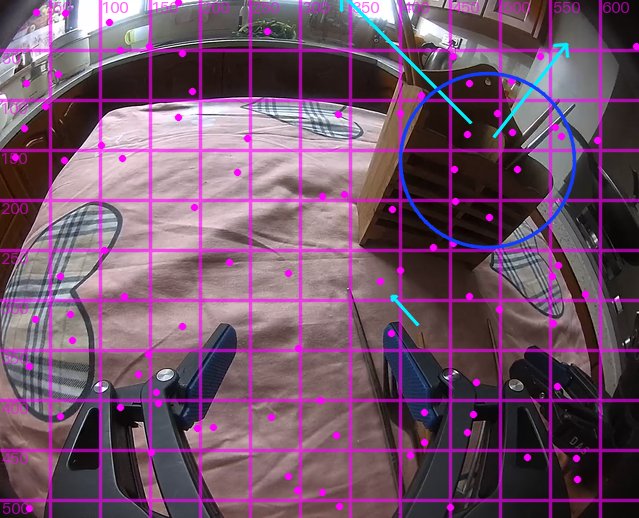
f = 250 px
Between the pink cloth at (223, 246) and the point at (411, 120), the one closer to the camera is the point at (411, 120).
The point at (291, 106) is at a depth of 36.1 centimetres.
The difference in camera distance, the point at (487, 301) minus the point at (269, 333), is 5.2 centimetres.
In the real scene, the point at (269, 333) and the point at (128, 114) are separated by 44.6 centimetres, point to point.
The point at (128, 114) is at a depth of 29.1 centimetres.
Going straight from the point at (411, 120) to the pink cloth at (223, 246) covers 16.0 centimetres.
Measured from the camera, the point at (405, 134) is 13.5 centimetres away.
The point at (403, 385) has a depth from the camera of 8.6 centimetres.
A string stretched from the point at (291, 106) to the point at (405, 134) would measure 30.5 centimetres.
